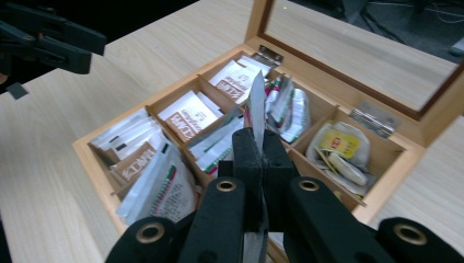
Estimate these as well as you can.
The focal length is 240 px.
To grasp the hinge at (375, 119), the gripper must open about 2 centimetres.
